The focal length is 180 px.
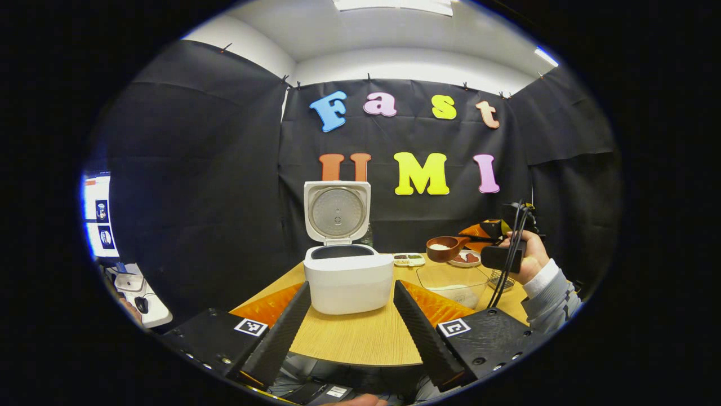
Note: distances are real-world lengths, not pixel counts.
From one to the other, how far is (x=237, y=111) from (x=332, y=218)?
2.740 ft

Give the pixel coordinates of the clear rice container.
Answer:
[453,285]

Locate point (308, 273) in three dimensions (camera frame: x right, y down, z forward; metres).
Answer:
(-0.113, 0.168, 0.355)

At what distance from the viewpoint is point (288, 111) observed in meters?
1.009

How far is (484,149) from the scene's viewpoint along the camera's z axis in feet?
2.922

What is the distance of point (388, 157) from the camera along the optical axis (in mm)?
994

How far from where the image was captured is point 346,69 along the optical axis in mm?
1004

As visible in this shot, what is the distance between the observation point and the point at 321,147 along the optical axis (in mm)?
1020

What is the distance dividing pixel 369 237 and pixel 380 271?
411mm

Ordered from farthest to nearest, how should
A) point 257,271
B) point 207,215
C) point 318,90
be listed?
point 318,90
point 257,271
point 207,215

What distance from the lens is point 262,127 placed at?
2.777 feet

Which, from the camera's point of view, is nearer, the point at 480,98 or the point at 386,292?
the point at 386,292

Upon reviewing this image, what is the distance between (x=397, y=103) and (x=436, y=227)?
915mm

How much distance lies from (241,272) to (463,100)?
1813mm

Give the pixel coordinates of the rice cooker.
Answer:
(348, 276)

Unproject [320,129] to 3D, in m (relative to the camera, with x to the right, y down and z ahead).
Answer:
(-0.254, -0.539, 1.020)

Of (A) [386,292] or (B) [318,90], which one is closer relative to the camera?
(A) [386,292]

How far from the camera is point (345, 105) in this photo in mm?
1003

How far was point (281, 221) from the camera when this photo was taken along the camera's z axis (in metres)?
1.007
